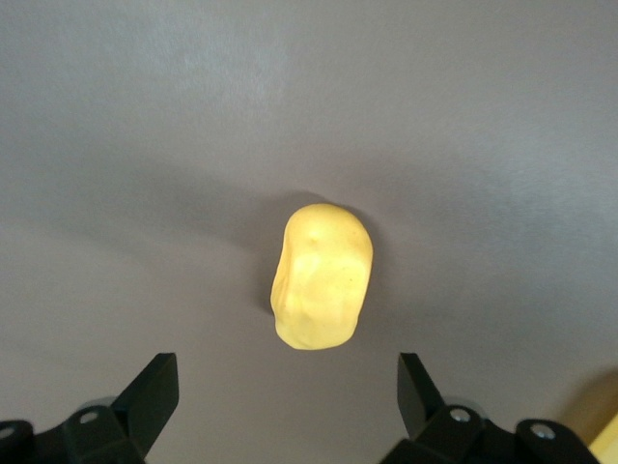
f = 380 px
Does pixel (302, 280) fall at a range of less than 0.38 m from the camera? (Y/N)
Y
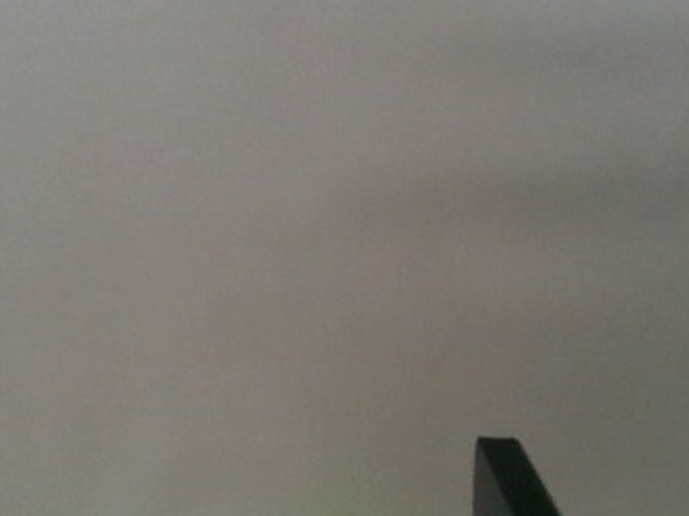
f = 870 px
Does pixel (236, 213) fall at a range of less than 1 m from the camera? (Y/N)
Y
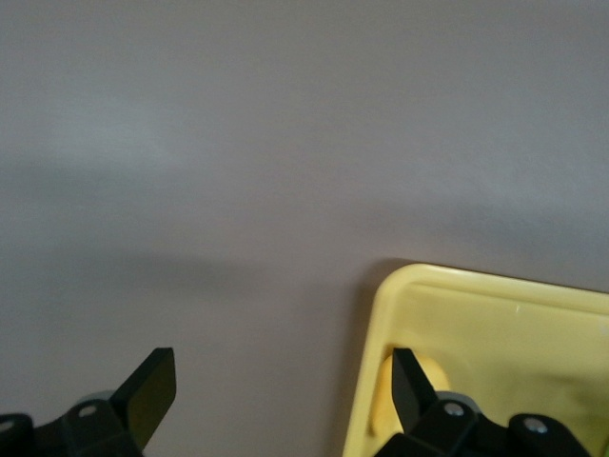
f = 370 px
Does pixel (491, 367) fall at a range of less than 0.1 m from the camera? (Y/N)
N
